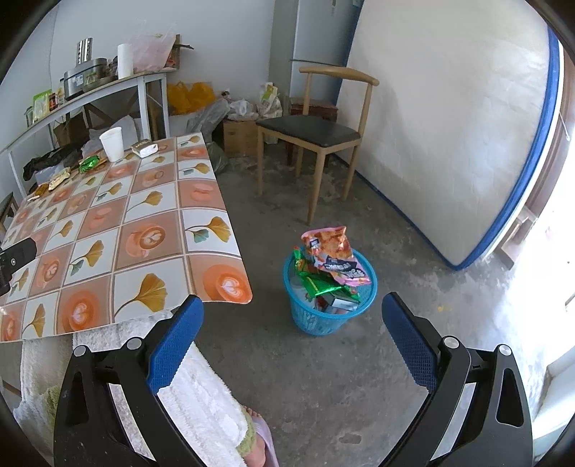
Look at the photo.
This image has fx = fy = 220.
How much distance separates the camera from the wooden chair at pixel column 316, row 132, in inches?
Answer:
about 33.7 inches
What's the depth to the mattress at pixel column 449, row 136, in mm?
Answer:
about 792 millimetres
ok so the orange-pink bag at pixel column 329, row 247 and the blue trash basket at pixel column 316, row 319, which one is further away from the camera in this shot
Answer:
the orange-pink bag
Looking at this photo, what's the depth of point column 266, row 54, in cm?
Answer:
about 159.5 centimetres
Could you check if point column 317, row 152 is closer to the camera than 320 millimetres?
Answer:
nope
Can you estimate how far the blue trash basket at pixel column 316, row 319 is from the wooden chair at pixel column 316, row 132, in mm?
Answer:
about 724 millimetres
